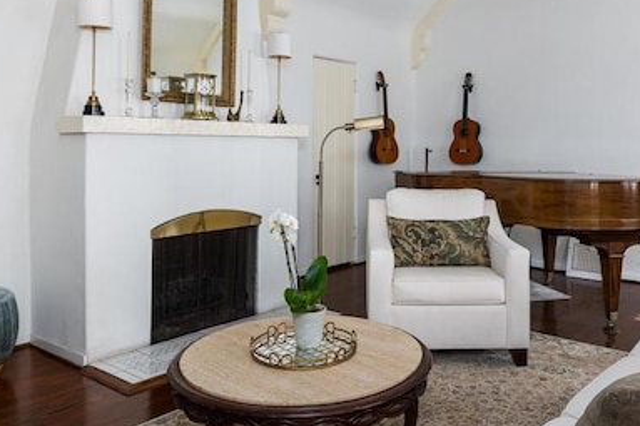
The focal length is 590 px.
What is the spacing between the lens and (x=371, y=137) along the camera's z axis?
609cm

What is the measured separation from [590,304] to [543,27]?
2.74 m

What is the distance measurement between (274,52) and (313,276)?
2.62 meters

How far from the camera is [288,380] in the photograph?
2.09 m

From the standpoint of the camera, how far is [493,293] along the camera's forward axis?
313 cm

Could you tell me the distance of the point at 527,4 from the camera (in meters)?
5.54

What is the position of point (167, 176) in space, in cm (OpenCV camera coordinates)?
(-91, -23, 379)

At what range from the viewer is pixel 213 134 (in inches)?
155

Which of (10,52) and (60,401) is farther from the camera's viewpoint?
(10,52)

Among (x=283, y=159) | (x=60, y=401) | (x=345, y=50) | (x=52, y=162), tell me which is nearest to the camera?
(x=60, y=401)

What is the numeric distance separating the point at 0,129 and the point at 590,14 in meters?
4.75

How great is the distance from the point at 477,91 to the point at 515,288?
339 centimetres

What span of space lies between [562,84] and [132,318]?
4.19 m

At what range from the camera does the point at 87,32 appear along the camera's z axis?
3.53 m

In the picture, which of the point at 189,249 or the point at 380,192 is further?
the point at 380,192

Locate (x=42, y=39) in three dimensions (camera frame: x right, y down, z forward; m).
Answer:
(-1.65, -1.06, 3.80)

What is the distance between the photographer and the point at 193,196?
12.9ft

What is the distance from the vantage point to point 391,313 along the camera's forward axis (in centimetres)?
321

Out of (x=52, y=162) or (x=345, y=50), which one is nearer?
(x=52, y=162)

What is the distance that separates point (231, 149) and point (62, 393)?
173cm

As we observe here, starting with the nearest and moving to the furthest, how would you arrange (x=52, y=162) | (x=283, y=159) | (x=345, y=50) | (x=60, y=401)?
(x=60, y=401)
(x=52, y=162)
(x=283, y=159)
(x=345, y=50)

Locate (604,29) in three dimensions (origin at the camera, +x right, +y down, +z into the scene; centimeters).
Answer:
(260, -168, 505)

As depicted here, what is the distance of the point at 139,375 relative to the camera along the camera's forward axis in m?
3.33
